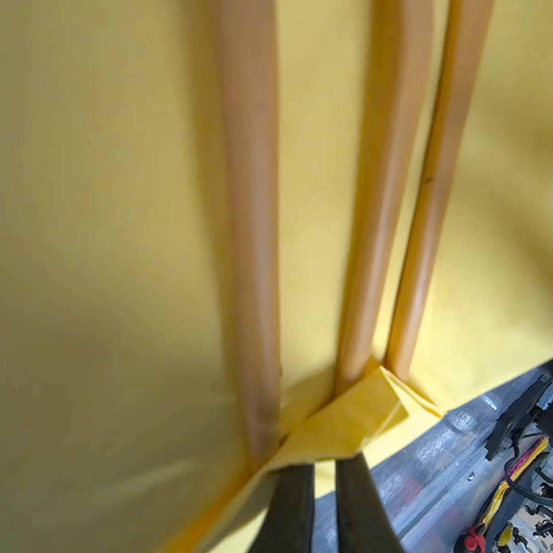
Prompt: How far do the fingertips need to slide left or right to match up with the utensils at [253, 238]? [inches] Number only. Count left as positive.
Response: +0.4

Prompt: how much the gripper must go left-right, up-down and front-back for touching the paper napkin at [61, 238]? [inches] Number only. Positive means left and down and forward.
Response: (+1.3, -2.9, -0.9)

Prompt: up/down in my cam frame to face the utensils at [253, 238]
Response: up

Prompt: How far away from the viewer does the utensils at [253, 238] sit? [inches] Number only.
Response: 2.1

